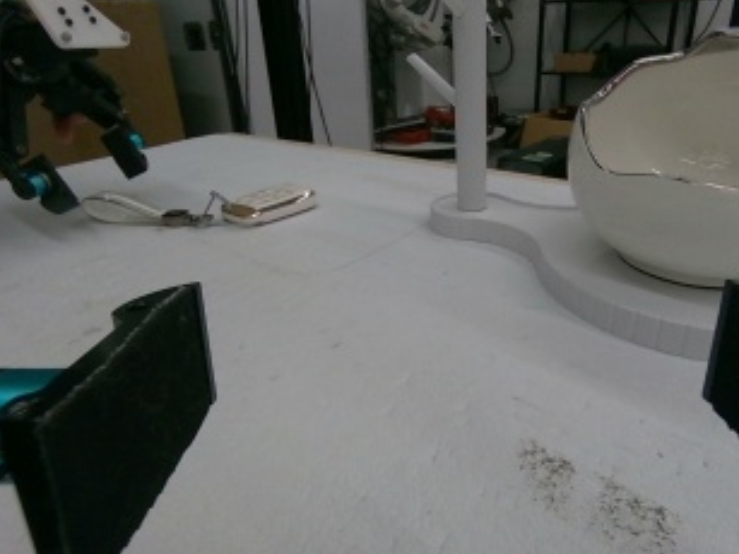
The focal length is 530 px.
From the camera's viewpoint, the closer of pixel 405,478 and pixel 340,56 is pixel 405,478.
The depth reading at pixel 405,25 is two hundred sixty-eight centimetres.
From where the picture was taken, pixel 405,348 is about twenty-three centimetres away.
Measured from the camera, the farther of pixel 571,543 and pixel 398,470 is pixel 398,470.
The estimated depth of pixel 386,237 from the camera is thirty-five centimetres.
